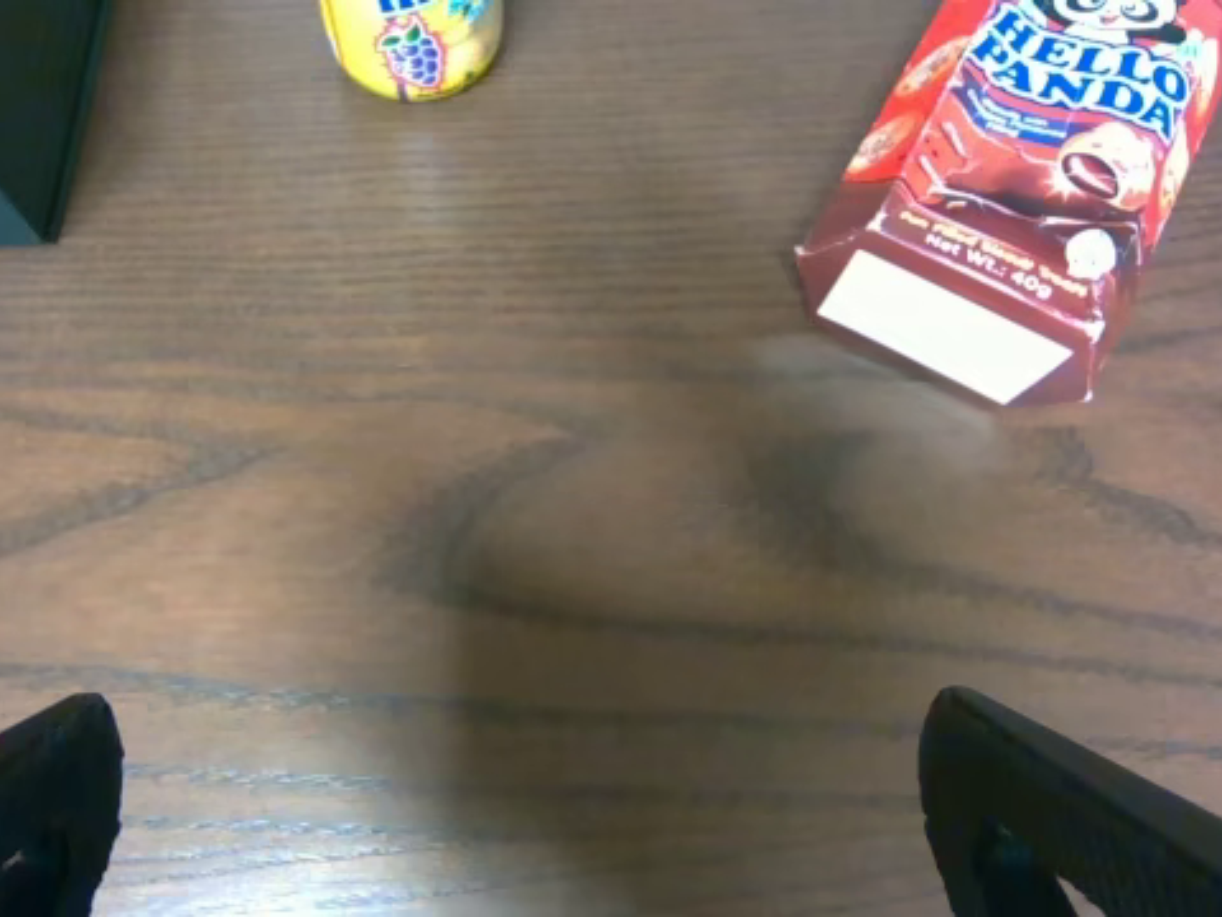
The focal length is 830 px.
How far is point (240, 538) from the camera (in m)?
0.210
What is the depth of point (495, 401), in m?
0.224
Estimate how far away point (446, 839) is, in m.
0.184
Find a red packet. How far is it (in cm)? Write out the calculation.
Position in the image: (976, 250)
Edges: (889, 100), (1164, 221)
Apparent size = sqrt((1164 - 889)^2 + (221 - 100)^2) = 300 px
Real size ≈ 7.3 cm
Depth = focal length * real size / apparent size = 830 * 7.3 / 300 = 20.2 cm
